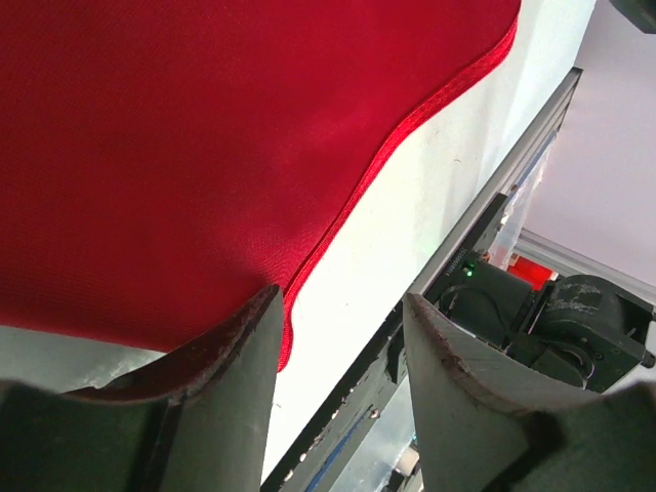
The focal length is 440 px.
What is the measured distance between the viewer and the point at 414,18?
0.474 feet

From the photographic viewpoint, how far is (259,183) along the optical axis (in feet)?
0.396

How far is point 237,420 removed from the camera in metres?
0.091

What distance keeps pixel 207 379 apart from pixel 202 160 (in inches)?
1.96

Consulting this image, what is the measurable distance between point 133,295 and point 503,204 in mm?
382

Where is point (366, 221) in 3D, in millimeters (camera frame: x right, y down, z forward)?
(18, -11, 201)

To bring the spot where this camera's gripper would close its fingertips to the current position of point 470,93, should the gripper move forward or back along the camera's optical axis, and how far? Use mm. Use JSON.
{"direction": "forward", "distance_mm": 89}

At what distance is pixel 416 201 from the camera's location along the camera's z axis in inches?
9.62

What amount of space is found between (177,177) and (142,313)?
0.035 meters

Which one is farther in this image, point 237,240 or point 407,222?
point 407,222

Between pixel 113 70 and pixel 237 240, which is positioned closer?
pixel 113 70

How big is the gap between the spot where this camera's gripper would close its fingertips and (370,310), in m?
0.117

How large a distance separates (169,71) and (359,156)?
0.083 m

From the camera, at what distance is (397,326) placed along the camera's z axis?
329 millimetres

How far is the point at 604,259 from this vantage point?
653 mm

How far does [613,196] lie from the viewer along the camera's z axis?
22.76 inches

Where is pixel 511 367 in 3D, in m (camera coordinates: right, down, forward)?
(0.035, 0.023, 0.082)

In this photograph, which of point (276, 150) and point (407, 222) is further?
point (407, 222)

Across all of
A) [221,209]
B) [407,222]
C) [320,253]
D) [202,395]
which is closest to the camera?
[202,395]

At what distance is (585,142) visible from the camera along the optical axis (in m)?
0.556

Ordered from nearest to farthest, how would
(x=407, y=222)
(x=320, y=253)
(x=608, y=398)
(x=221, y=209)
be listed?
1. (x=608, y=398)
2. (x=221, y=209)
3. (x=320, y=253)
4. (x=407, y=222)

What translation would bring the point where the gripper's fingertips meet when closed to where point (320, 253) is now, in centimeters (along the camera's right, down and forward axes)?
(-0.7, -1.6, 1.5)

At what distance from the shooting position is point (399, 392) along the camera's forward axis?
45.2 cm

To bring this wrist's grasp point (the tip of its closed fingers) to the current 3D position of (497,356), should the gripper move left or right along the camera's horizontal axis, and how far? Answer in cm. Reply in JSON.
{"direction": "right", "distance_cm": 3.0}

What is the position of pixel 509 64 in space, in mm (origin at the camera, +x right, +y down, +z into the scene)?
(115, -115, 272)

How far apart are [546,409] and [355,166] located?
124mm
